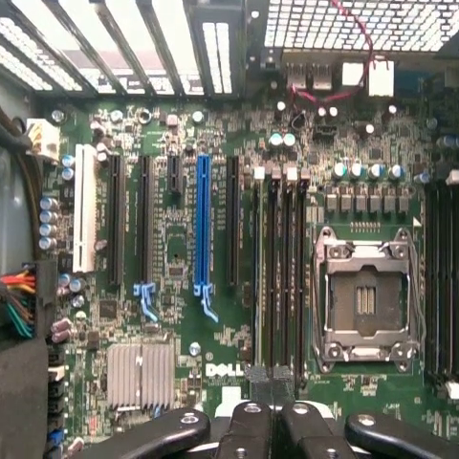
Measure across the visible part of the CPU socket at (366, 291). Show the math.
Real size ≈ 8.5 cm
Edges: (366, 241), (366, 360)
Size in pixels = 360 - 241 = 119 px
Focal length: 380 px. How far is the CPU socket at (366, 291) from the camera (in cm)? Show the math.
Distance = focal length × real size / size in pixels = 380 × 8.5 / 119 = 27.1 cm
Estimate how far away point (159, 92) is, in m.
0.264
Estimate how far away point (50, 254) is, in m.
0.267
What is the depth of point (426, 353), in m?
0.272
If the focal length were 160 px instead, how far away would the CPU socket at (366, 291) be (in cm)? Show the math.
Distance = focal length × real size / size in pixels = 160 × 8.5 / 119 = 11.4 cm
